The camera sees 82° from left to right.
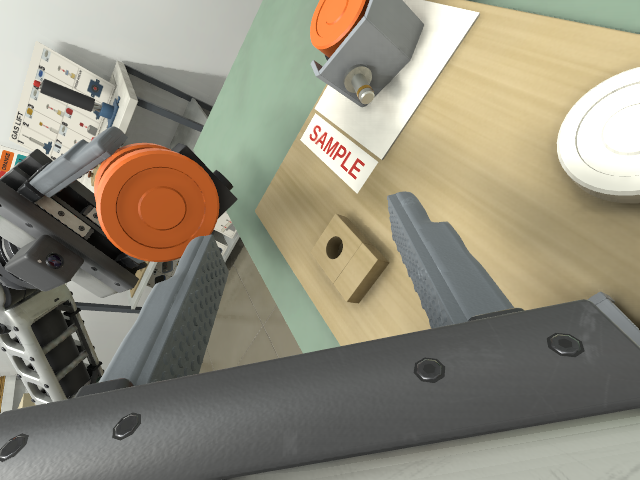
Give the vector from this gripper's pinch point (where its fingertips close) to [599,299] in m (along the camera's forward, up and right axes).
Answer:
(0.003, -0.027, 0.125)

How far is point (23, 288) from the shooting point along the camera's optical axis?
0.988ft

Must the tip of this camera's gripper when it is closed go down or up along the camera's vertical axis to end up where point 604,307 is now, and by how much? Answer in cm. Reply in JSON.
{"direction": "down", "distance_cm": 3.0}

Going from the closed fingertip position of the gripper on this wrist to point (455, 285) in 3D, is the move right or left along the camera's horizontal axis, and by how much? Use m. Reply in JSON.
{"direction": "right", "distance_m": 0.040}

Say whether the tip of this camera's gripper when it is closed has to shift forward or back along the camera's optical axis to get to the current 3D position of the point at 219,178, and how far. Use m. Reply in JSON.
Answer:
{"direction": "forward", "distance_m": 0.073}

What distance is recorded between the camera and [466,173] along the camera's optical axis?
23.2 cm

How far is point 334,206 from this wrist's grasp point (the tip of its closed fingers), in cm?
16.6

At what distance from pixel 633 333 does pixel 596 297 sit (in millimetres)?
18

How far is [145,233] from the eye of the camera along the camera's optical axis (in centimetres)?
19.3

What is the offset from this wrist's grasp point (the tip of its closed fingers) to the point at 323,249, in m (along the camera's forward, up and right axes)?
(0.141, -0.010, 0.009)

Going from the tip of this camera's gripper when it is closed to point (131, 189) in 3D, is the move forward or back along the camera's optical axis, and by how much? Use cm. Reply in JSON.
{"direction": "forward", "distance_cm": 3.1}

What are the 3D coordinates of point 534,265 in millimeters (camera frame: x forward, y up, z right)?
(193, -13, 113)

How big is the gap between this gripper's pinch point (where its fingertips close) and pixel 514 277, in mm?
124

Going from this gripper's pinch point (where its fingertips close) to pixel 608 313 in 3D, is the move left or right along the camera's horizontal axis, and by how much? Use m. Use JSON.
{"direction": "right", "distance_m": 0.126}

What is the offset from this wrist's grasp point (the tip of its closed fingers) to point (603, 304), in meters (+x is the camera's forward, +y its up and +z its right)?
(0.001, -0.029, 0.125)

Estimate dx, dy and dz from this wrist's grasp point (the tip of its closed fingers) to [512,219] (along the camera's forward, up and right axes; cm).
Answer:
(5.4, 1.0, 11.5)

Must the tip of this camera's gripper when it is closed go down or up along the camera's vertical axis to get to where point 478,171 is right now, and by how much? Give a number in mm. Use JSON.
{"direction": "up", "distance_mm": 40}

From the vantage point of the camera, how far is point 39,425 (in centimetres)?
6.5
